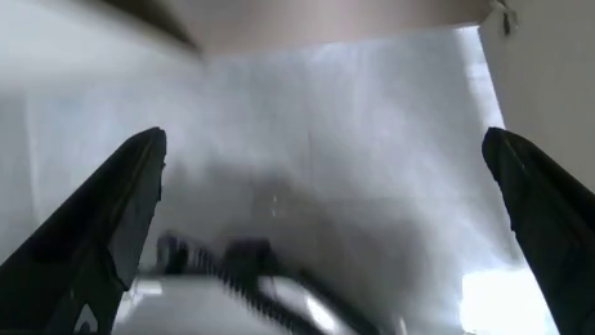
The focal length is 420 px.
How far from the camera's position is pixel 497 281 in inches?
27.10

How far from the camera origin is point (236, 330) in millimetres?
506

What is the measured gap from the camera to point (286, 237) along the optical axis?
748mm

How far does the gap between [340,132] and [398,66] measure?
146 millimetres

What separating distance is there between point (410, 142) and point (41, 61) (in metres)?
0.536

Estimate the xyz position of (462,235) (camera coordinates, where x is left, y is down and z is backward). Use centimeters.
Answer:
(-27.1, 11.0, -69.2)

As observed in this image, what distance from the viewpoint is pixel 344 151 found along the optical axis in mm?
722

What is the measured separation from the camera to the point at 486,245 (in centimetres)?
68.7

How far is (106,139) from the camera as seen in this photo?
806 millimetres

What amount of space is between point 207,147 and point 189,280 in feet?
1.006

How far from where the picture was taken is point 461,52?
67.3 cm

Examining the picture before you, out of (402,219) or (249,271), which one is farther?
(402,219)

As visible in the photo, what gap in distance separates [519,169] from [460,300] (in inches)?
25.44

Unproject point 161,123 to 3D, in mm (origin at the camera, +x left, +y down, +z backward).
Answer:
(254, -84, -782)

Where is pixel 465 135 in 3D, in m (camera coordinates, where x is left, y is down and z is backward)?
(-0.274, -0.052, -0.683)

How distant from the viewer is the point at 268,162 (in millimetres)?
748

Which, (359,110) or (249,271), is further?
(359,110)

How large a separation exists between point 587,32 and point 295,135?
1.570 ft

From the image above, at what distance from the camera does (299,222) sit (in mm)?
744

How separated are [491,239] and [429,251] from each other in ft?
0.327
